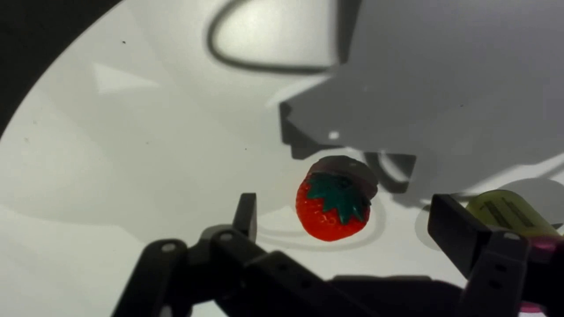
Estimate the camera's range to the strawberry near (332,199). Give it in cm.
18.4
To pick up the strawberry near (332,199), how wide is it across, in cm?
4.4
